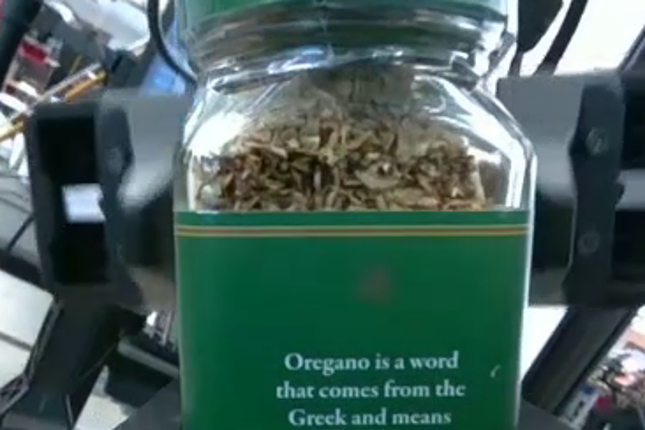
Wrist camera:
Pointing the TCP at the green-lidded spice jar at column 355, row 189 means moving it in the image up.
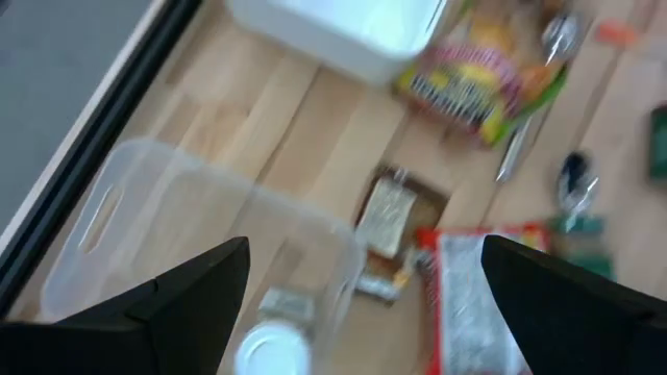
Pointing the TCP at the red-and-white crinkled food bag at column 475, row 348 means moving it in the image down.
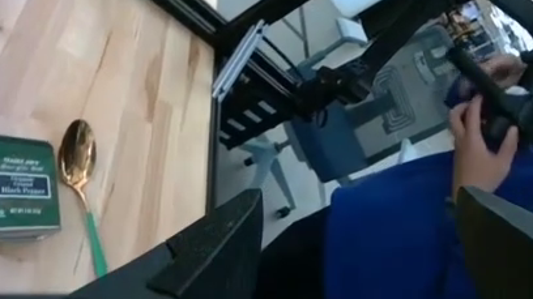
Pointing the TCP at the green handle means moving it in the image down.
